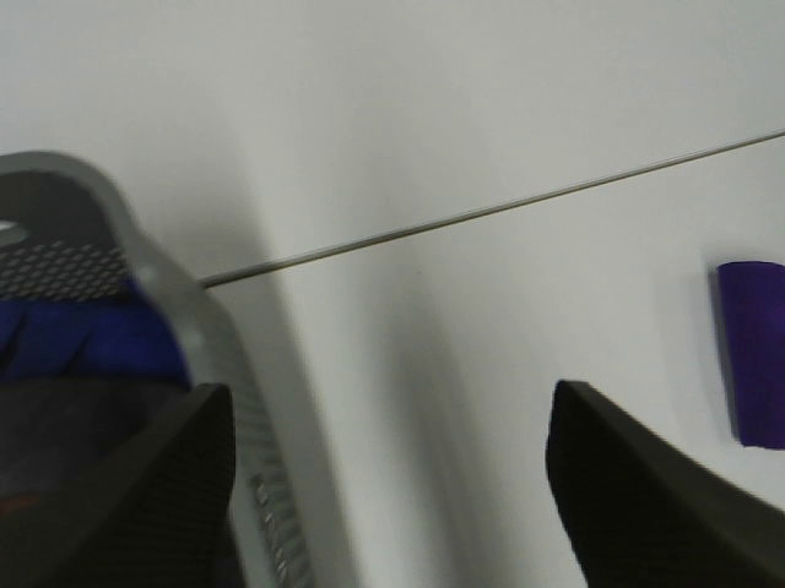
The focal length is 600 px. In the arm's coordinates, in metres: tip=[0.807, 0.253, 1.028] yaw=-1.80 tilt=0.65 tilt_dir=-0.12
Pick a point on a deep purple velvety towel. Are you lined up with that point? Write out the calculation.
Deep purple velvety towel: pixel (751, 284)
Going straight down, the gripper lands at: (414, 440)
Error right in the picture ≈ 0.221 m
Error up in the picture ≈ 0.102 m
Picture right, in the arm's axes = (cos(yaw), sin(yaw)) = (cos(-1.80), sin(-1.80)) = (-0.227, -0.974)
Picture up, in the arm's axes = (-sin(yaw), cos(yaw)) = (0.974, -0.227)
Move = error right × picture right + error up × picture up = 0.221 × (-0.227, -0.974) + 0.102 × (0.974, -0.227) = (0.049, -0.238) m
Goal = tip + move = (0.807, 0.253) + (0.049, -0.238) = (0.856, 0.015) m
Length of the move = √(0.049² + (-0.238)²) = 0.243 m
Lined up (within 0.02 m)? 0.243 ≥ 0.02, so no
